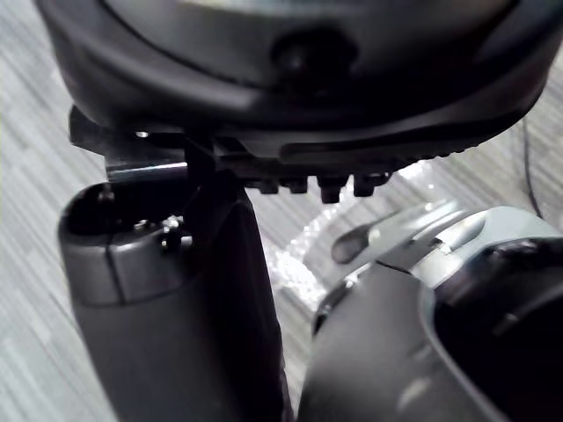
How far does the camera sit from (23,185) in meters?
0.704

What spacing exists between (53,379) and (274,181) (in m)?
1.066

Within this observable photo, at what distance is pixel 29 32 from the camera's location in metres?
0.657

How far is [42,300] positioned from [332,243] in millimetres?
809

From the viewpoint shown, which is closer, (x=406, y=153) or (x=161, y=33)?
(x=161, y=33)

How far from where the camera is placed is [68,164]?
0.684m

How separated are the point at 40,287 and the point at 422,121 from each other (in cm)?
100.1

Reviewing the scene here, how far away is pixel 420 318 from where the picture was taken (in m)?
0.132

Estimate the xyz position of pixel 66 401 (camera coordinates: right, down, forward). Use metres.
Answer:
(-0.642, 0.543, 0.754)

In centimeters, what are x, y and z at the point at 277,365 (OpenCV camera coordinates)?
(-0.3, 4.7, 8.2)

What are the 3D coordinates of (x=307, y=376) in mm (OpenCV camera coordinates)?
(8, 68, 112)

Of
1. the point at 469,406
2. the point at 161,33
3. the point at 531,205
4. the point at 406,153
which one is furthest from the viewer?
the point at 531,205

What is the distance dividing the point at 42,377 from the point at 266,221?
81.3cm

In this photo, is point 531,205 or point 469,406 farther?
point 531,205

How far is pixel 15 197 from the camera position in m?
0.709

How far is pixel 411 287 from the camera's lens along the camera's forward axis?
6.10 inches

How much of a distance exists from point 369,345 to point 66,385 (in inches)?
39.89

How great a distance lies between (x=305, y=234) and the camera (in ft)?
2.071

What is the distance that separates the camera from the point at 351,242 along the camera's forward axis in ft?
1.823

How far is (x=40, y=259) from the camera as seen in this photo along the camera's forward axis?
719 mm

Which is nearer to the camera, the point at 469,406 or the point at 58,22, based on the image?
the point at 58,22

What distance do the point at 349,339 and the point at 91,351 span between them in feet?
0.310

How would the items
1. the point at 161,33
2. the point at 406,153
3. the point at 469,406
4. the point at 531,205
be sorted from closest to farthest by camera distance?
the point at 161,33, the point at 406,153, the point at 469,406, the point at 531,205
